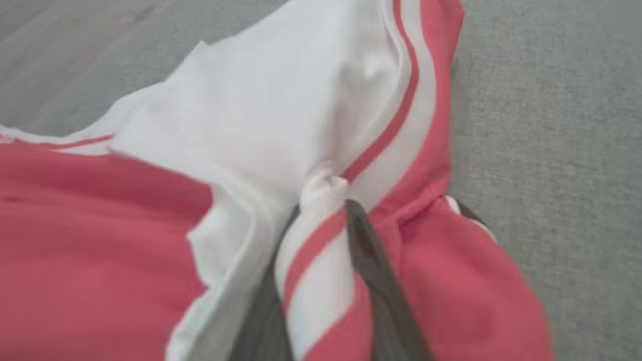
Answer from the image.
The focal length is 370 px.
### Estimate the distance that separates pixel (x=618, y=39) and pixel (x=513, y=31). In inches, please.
About 2.0 in.

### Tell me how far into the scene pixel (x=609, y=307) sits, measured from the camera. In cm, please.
About 9.6 cm.

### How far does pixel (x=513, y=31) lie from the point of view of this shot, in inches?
About 6.8 in.

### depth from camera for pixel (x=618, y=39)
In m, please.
About 0.170 m.

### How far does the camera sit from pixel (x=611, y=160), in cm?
About 12.5 cm.

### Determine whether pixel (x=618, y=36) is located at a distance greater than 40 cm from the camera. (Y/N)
N.

